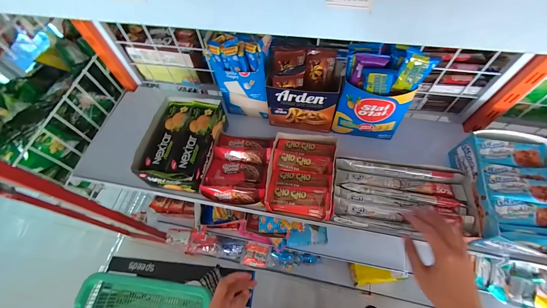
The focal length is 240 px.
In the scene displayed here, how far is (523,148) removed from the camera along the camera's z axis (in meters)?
0.431

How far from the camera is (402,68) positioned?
0.387 meters

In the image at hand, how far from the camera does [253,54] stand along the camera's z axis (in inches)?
17.04

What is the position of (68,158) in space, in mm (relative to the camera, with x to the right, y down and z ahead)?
(-490, 10, 572)

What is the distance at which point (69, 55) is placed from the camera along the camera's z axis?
0.645 metres

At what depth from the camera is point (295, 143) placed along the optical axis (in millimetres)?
496

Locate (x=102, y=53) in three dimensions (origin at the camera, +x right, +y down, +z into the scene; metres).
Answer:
(-0.397, -0.232, 0.556)

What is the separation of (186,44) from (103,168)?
1.266 ft

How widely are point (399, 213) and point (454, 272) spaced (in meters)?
0.110

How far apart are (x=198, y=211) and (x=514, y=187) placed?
718mm

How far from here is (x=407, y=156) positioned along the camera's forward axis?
2.183 feet

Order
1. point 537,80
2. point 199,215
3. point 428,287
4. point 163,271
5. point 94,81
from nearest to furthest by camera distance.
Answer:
point 428,287 → point 537,80 → point 94,81 → point 199,215 → point 163,271

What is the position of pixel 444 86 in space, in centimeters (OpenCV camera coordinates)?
(35.9, -14.2, 50.4)

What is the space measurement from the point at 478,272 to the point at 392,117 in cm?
60.7

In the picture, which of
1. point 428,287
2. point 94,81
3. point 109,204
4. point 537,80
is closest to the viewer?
point 428,287

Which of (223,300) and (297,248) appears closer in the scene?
(223,300)

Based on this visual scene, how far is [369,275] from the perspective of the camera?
3.239 ft

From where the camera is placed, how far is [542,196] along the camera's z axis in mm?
378

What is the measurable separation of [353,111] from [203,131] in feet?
1.006

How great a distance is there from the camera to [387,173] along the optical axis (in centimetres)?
46.2

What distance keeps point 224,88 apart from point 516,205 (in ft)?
1.839

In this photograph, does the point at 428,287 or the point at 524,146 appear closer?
the point at 428,287

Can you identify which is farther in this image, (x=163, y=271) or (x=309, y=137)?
(x=163, y=271)
